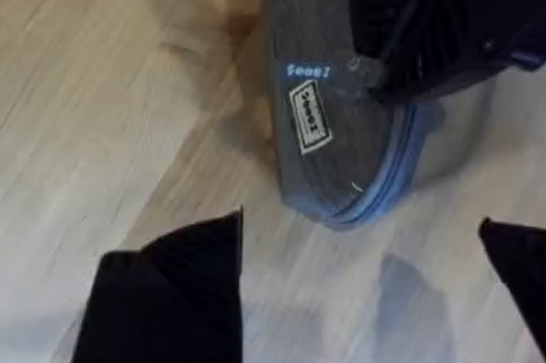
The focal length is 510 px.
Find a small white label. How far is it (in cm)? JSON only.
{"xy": [314, 134], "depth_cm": 26.7}
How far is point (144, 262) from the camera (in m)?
0.142
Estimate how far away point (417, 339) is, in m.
0.294
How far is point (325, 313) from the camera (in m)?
0.291
